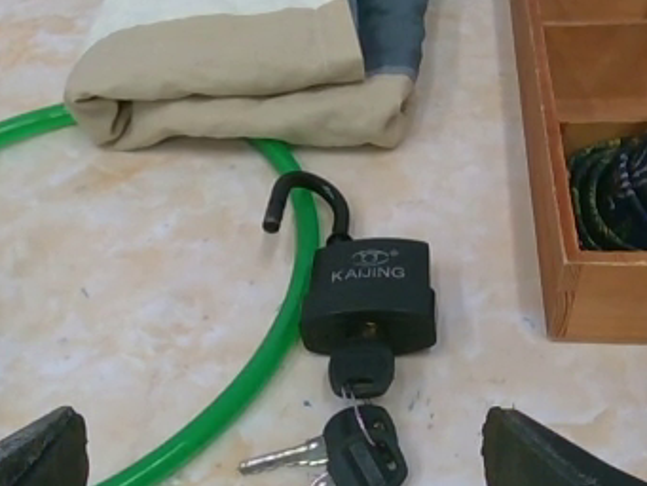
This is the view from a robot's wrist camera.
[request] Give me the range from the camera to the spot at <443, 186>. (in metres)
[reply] 0.394m
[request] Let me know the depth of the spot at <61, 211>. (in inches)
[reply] 16.2in
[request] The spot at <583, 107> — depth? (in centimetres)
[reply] 42.2cm
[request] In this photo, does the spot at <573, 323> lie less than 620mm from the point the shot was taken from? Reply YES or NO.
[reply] YES
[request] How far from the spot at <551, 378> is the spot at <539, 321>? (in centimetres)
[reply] 3.0cm
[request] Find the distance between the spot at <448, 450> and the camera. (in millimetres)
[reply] 283mm
